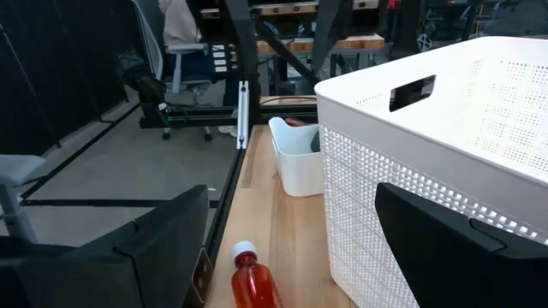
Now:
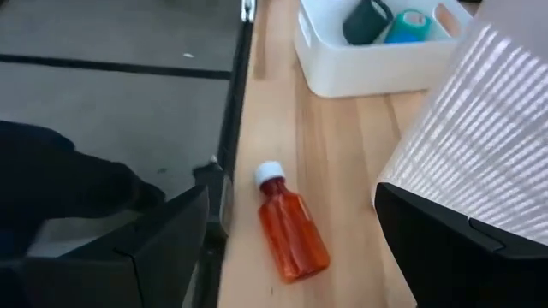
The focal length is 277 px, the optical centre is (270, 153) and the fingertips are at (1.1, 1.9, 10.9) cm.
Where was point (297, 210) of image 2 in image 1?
[263, 278]
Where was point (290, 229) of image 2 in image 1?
[256, 294]
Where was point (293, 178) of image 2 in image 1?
[266, 258]
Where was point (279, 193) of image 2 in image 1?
[249, 265]
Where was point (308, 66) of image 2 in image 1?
[281, 173]
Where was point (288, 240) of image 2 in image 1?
[253, 302]
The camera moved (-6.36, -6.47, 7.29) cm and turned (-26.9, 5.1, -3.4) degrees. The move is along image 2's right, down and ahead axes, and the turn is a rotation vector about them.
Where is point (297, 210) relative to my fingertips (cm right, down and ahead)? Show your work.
In image 1: (263, 278)
Lens distortion: small
With the camera's turn undone = (263, 278) rotated by (26.9, -5.1, 3.4) degrees = (236, 139)
Disparity in y = 139 - 210 = -71 px
Pixels from centre = 139 - 153 = -14 px
Depth = (focal length * move down - pixels from centre * move ahead) / disparity = (277 * (-6.47) - (-14) * 7.29) / (-71) = (-1792.19 - (-102.06)) / (-71) = -1690.13 / (-71) = 23.8 cm
Right of the camera = (x - centre x) * depth / focal length = (297 - 270) * 23.8 / 277 = 2.3 cm
Down from the camera = (y - centre y) * depth / focal length = (210 - 153) * 23.8 / 277 = 4.9 cm
Offset = (right, down, depth) - fingertips = (2.3, 4.9, 23.8) - (1.1, 1.9, 10.9) = (1.2, 3.0, 12.9) cm
Between the fingers? no
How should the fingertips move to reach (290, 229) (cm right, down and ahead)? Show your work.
In image 1: (256, 294)
Lens distortion: small
With the camera's turn undone = (256, 294) rotated by (26.9, -5.1, 3.4) degrees = (230, 152)
Disparity in y = 152 - 229 = -77 px
Pixels from centre = 152 - 153 = -1 px
Depth = (focal length * move down - pixels from centre * move ahead) / disparity = (277 * (-6.47) - (-1) * 7.29) / (-77) = (-1792.19 - (-7.29)) / (-77) = -1784.9 / (-77) = 23.2 cm
Right of the camera = (x - centre x) * depth / focal length = (290 - 270) * 23.2 / 277 = 1.7 cm
Down from the camera = (y - centre y) * depth / focal length = (229 - 153) * 23.2 / 277 = 6.4 cm
Offset = (right, down, depth) - fingertips = (1.7, 6.4, 23.2) - (1.1, 1.9, 10.9) = (0.6, 4.5, 12.3) cm
Between the fingers? no
